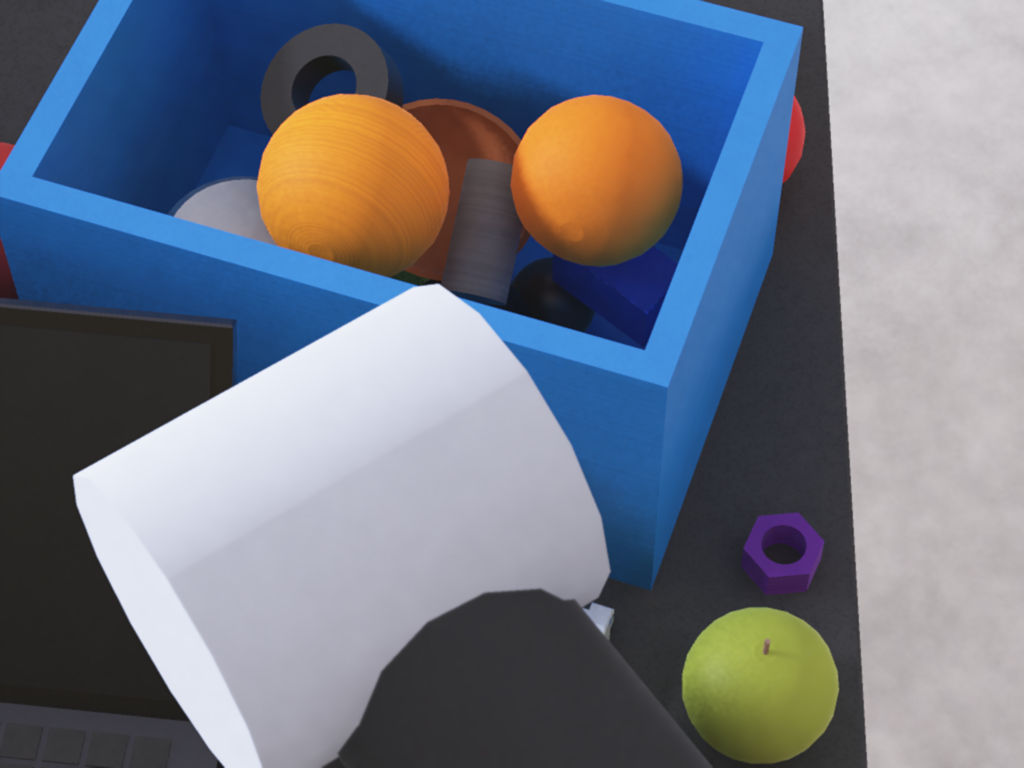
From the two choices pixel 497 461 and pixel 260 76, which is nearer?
pixel 497 461

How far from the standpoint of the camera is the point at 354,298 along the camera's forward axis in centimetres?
103.6

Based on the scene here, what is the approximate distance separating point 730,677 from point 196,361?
259 mm

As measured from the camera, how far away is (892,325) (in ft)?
7.713

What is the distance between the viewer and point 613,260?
1101 mm

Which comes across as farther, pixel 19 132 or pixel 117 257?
pixel 19 132

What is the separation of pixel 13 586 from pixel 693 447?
311 millimetres

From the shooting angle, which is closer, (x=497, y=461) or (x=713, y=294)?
(x=497, y=461)

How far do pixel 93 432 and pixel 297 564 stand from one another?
1.904 feet

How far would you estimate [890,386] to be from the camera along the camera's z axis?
7.592 feet

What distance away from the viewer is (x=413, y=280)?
123.0 centimetres

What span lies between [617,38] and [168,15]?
21.0 cm

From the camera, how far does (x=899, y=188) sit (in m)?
2.438

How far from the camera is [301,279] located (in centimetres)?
104.1

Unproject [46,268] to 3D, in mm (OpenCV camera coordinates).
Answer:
(-203, -50, 1101)

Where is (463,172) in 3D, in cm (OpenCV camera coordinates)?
(-2.3, -10.0, 119.2)

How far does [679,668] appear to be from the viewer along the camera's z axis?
113.1 centimetres
